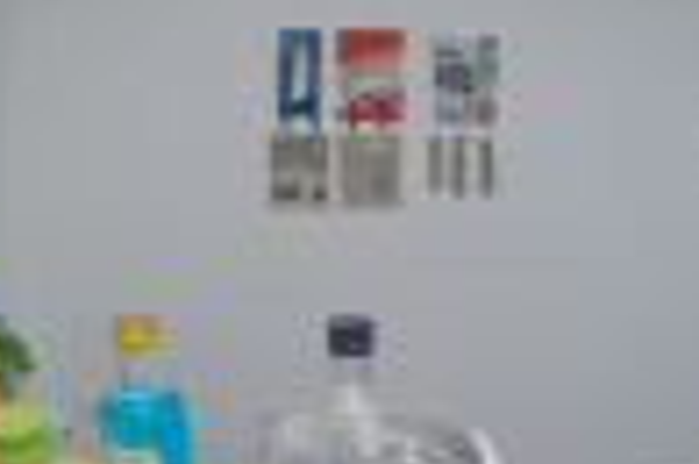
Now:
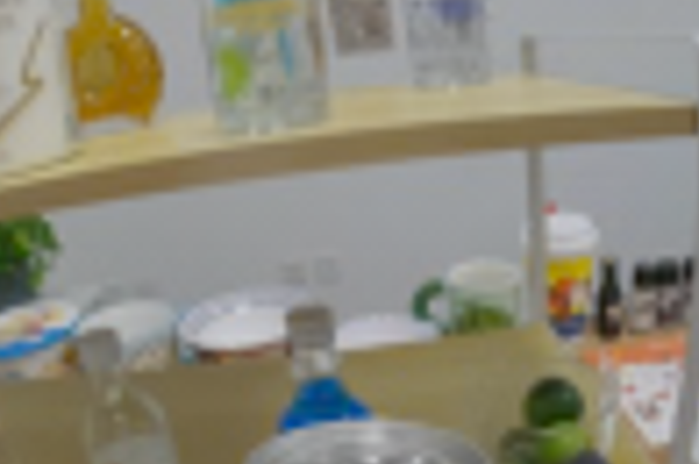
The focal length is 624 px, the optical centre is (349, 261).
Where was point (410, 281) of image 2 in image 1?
hidden
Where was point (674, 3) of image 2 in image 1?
[694, 179]
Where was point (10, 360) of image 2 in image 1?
out of view
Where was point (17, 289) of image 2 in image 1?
out of view
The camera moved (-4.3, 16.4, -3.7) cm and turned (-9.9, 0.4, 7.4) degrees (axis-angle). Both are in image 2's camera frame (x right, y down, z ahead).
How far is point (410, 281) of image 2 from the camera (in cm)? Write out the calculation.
Match in image 1: hidden, so can't triangulate
Depth by eye: about 216.8 cm
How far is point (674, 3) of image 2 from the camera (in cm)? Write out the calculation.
Match in image 1: (694, 179)
Lens distortion: too large to triangulate
Depth by eye: about 188.9 cm
